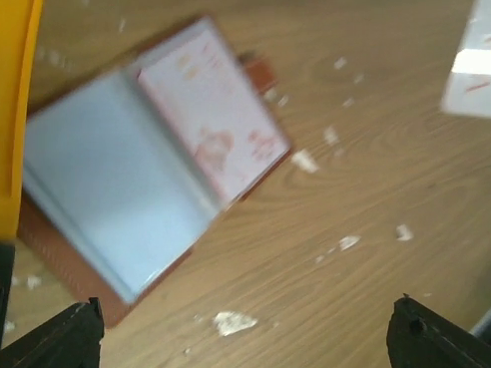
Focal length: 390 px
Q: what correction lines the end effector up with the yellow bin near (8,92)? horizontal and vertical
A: left: 88 millimetres, up: 41 millimetres
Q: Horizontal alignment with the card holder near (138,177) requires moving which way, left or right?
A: left
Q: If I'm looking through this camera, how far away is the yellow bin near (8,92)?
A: 146 millimetres
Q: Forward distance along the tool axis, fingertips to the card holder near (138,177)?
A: 111 millimetres
